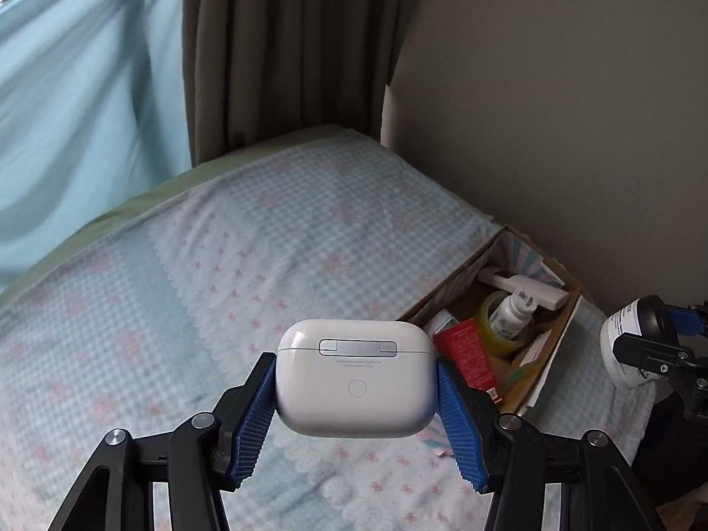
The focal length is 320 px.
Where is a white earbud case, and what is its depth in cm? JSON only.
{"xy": [358, 379], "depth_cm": 9.9}
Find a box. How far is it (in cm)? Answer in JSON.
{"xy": [510, 249], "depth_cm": 49.7}
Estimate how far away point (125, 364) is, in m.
0.377
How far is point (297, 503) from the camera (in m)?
0.316
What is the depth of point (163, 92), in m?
0.604
